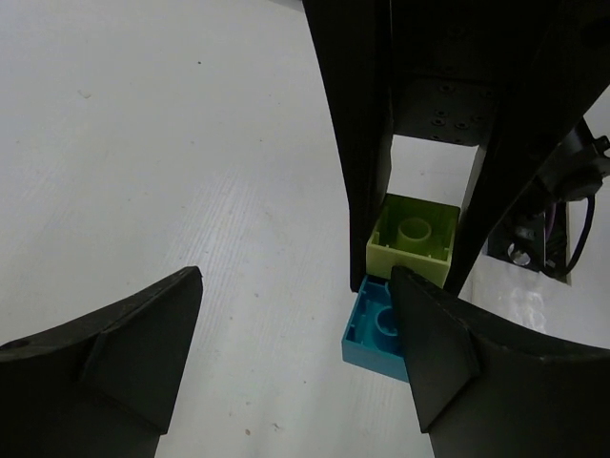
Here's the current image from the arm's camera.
### Suppose a check flags an error unless the lime lego seen at (413, 239) sits left of the gripper from the camera's view. Would the check pass?
no

### With col = int(2 * x / width), which index would the lime lego seen at (413, 239) get, column 1 or column 0?
column 1

